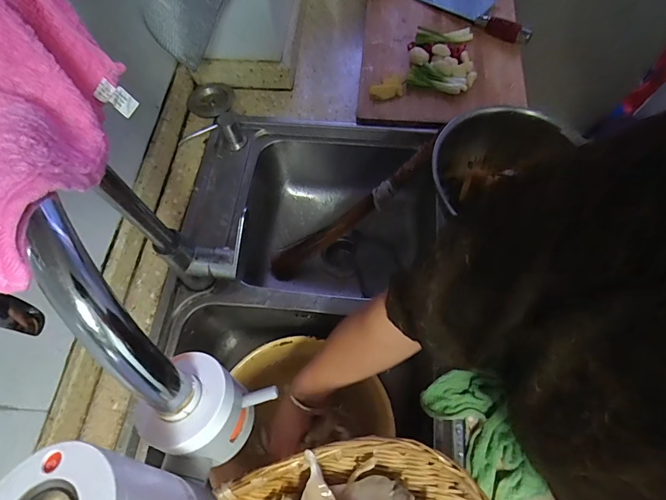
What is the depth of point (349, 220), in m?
0.69
